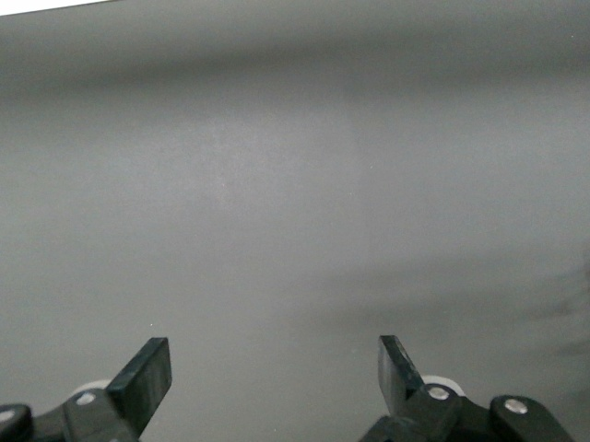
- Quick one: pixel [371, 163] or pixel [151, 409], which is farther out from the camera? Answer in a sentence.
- Pixel [371, 163] is further away.
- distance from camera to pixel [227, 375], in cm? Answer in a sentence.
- That's 58 cm.
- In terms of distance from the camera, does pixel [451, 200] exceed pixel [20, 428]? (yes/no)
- Yes
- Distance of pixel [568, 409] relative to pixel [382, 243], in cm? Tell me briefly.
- Close to 40 cm.
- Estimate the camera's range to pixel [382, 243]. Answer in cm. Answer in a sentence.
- I'd estimate 56 cm.
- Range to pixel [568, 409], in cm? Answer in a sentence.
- Pixel [568, 409] sits about 57 cm away.
